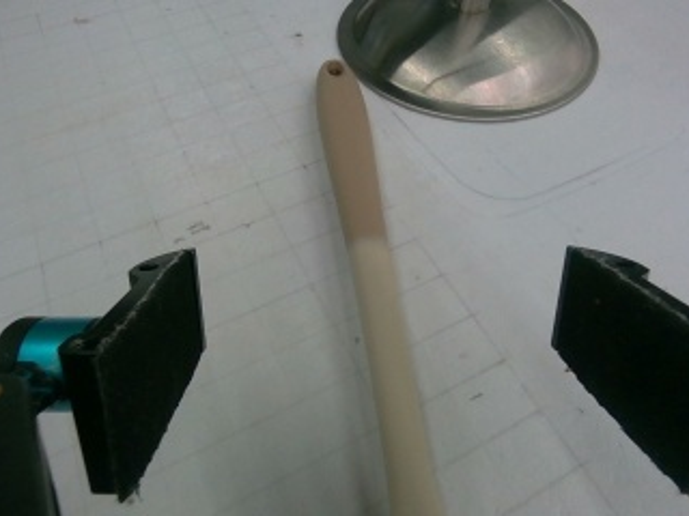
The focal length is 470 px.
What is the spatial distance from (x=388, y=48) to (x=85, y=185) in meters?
0.172

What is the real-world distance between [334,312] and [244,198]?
68 millimetres

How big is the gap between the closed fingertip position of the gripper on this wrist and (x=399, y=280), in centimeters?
7.2

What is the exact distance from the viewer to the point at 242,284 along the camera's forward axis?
0.181 m

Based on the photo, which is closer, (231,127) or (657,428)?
(657,428)

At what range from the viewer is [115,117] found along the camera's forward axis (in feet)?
0.766

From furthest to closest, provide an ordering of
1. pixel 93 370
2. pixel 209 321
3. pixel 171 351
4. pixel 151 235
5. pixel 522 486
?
pixel 151 235
pixel 209 321
pixel 522 486
pixel 171 351
pixel 93 370

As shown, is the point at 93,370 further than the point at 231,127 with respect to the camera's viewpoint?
No

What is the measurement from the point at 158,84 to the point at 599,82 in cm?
23.6

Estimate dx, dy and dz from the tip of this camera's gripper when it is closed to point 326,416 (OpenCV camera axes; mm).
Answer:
(-11, 46, 42)

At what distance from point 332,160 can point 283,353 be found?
0.280 ft

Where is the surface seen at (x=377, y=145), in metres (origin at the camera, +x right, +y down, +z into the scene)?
(0.016, -0.054, 0.224)

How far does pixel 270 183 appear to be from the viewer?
0.210 m

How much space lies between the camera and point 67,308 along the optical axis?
0.175 m

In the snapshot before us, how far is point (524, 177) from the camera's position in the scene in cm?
21.3

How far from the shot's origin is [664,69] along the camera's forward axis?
0.849ft

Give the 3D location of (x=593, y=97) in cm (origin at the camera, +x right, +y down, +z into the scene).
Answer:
(12.9, -8.3, 24.5)

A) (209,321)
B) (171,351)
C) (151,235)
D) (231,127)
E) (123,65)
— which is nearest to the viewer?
(171,351)

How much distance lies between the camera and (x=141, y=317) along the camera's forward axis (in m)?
0.073

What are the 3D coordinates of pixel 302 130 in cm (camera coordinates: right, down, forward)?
(-2.1, -6.3, 22.9)

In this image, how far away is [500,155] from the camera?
0.726ft

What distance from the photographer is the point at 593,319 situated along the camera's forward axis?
0.286ft

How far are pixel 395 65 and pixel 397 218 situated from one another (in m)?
0.100

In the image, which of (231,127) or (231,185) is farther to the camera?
(231,127)

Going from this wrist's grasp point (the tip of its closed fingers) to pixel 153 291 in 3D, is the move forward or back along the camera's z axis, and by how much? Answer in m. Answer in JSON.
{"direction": "back", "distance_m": 0.035}

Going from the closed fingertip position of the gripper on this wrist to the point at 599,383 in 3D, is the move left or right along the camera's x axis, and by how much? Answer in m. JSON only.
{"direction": "right", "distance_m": 0.041}

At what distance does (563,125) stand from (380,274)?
5.17 inches
